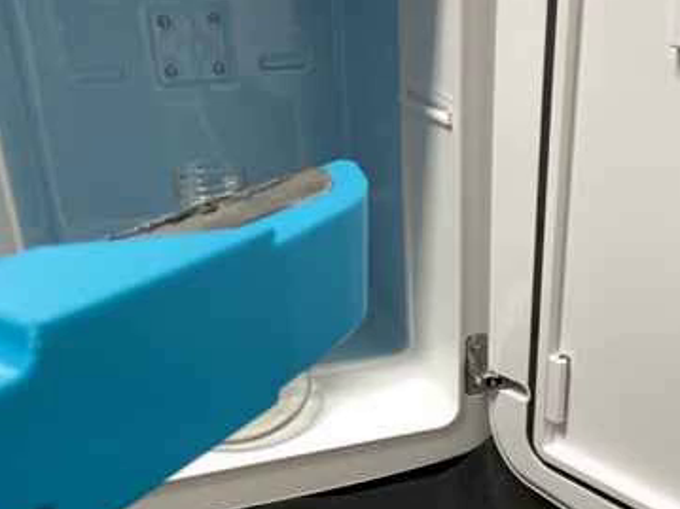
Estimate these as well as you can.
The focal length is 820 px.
Estimate how far from the lens point (271,48) is. [meters]
Answer: 0.527 m.
Identify whichever of point (360,455) and point (677,101) lies farther from the camera.
Answer: Point (360,455).
Which sits closer to the camera, point (578,142) or point (23,87), in this frame?
Answer: Point (578,142).
is point (679,80) nearer to camera compared to point (319,89)
Reply YES or NO.
Answer: YES.
Between point (677,101) and point (271,48), how far is it? [meters]
Answer: 0.299 m.
